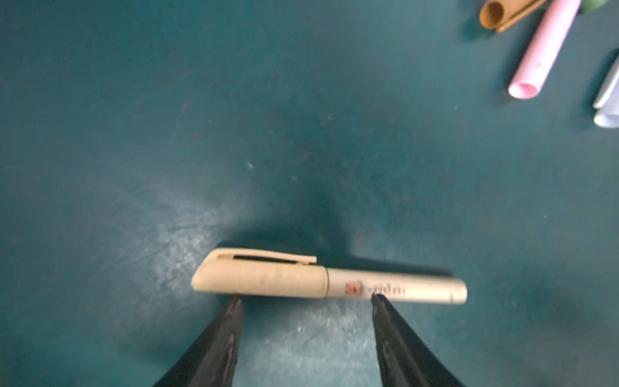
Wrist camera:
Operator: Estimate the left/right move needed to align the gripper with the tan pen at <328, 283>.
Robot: right: 1.1 centimetres
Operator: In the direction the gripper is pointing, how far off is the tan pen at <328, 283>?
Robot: 0.9 centimetres
